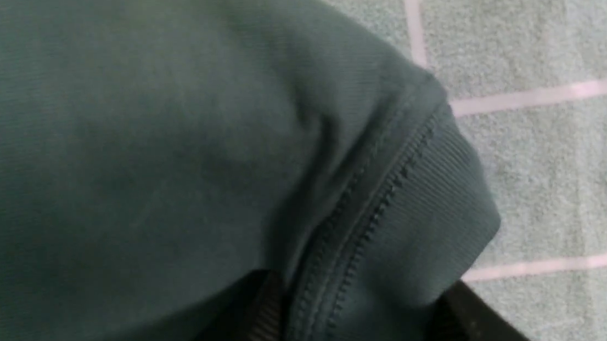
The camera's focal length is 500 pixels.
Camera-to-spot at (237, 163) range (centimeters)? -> 10.8 cm from the camera.
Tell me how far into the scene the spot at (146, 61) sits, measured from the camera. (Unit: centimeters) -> 10.6 cm or so.
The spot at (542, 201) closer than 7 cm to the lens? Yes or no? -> No
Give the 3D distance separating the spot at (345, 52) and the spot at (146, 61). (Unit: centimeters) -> Close to 4.1 cm.
